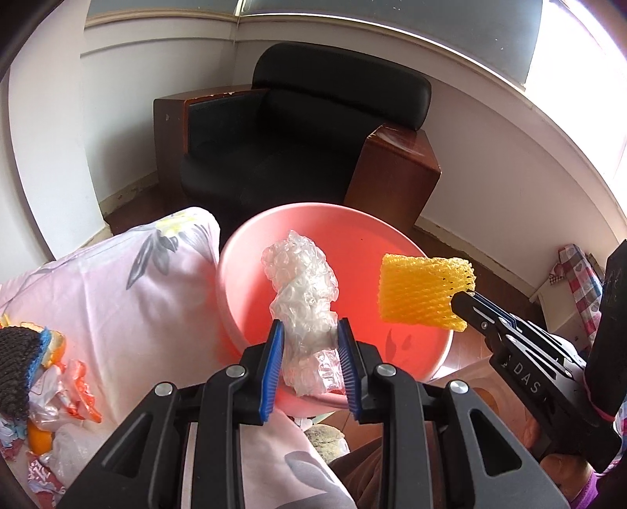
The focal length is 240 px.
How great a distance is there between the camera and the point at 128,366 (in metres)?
0.142

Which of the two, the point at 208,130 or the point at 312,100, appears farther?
the point at 312,100

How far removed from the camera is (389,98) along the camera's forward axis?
76.2 cm

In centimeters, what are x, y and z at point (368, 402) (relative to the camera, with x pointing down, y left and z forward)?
(4.4, -1.8, 6.7)

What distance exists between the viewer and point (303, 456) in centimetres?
13.2

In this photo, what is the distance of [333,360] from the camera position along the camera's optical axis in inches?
4.81

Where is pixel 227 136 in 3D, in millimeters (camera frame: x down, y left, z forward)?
(-499, 324, 795)

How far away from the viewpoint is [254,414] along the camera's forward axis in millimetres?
63

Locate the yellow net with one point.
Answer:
[421,292]

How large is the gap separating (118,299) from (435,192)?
1.340 m

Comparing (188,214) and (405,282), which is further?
(188,214)

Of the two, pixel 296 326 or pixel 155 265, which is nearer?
pixel 296 326

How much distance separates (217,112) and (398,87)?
2.309 ft

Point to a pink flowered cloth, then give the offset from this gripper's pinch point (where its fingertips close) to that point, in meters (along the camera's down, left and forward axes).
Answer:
(129, 290), offset (-0.011, 0.176, 0.054)

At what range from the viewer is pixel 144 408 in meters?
0.052

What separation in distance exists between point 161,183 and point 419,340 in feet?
3.209

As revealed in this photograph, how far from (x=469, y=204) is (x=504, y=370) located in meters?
1.288

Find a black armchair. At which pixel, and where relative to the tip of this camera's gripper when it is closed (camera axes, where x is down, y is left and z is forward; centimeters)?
(306,129), offset (-59.2, 2.2, 74.6)

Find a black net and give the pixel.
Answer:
(16, 364)

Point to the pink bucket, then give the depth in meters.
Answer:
[251, 235], 0.230 meters

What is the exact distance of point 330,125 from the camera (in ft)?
2.772

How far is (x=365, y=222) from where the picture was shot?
286 mm
